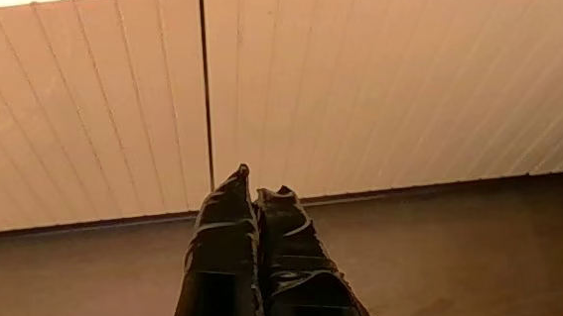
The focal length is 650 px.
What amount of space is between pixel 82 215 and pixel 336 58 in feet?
0.887

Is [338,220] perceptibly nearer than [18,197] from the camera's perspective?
No

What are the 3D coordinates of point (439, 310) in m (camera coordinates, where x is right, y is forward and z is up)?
(0.164, 0.697, -0.163)

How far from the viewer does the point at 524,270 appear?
0.725m

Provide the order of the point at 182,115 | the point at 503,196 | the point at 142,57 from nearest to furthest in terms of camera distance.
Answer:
the point at 142,57 < the point at 182,115 < the point at 503,196

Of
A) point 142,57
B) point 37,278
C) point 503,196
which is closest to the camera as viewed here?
point 142,57

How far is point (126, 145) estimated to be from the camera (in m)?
0.466

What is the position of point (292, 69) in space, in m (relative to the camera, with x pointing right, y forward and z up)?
(0.005, 0.431, 0.056)

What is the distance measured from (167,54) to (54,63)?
66mm

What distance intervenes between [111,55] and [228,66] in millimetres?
74

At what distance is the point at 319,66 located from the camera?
43.3cm

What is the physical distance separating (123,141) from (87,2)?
0.476 ft

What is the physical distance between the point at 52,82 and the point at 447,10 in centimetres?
23.9

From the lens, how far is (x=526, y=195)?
2.507 feet

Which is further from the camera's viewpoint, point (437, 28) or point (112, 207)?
point (112, 207)

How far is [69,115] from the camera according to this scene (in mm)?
415

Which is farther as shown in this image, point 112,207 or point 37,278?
point 37,278

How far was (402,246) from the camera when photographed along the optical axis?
2.374ft

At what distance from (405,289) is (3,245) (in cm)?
44.2

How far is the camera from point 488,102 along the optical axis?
0.526m

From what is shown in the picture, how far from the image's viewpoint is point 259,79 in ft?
1.413

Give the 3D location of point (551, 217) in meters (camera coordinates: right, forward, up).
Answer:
(0.293, 0.755, -0.068)

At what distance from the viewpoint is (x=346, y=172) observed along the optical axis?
1.943ft
